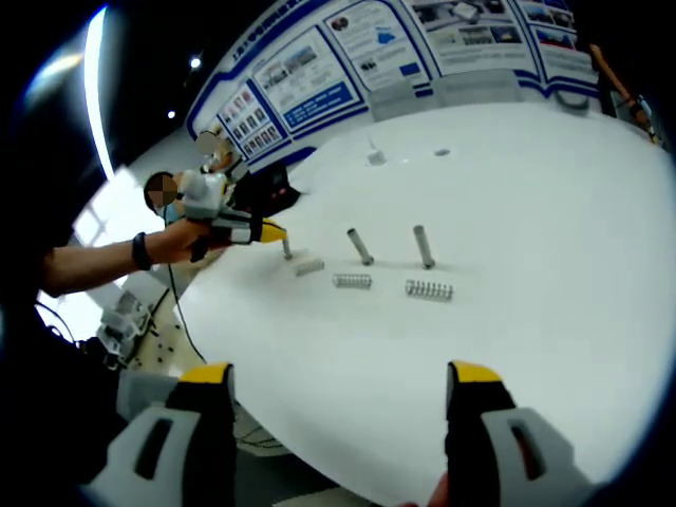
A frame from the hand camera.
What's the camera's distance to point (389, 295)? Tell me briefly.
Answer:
Approximately 25.0 centimetres.
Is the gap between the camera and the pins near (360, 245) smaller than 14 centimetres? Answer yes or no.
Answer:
no
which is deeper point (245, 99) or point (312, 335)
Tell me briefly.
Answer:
Point (245, 99) is the more distant one.
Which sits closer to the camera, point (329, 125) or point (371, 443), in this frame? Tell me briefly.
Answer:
It's point (371, 443).
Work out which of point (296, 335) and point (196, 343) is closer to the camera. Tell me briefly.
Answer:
Point (296, 335) is nearer the lens.
